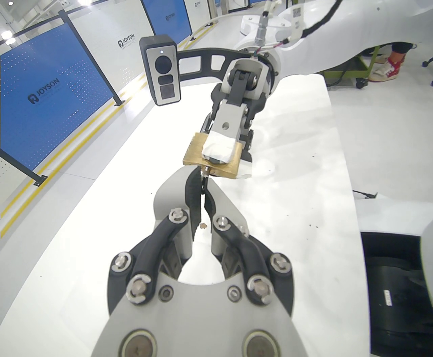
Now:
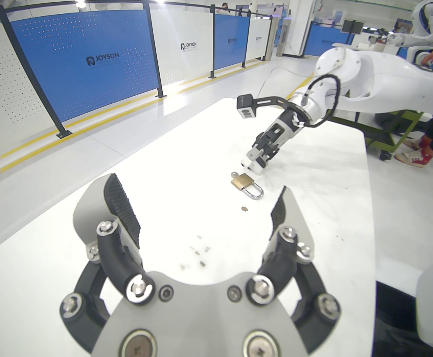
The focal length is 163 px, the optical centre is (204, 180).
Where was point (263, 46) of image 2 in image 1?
[205, 10]
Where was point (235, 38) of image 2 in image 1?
[172, 12]
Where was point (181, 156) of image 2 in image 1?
[132, 183]
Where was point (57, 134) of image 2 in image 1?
[34, 183]
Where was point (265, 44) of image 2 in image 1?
[206, 7]
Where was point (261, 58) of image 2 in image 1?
[209, 24]
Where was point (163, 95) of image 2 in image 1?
[122, 101]
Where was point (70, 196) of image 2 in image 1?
[35, 270]
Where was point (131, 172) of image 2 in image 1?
[84, 222]
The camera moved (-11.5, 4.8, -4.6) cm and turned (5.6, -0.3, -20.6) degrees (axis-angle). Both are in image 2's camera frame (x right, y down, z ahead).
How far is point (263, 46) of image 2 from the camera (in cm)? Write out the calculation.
In image 1: (205, 10)
Lens distortion: too large to triangulate
Depth ≈ 414.8 cm
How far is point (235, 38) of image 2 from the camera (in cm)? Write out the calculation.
In image 1: (172, 12)
Lens distortion: too large to triangulate
Depth ≈ 319.2 cm
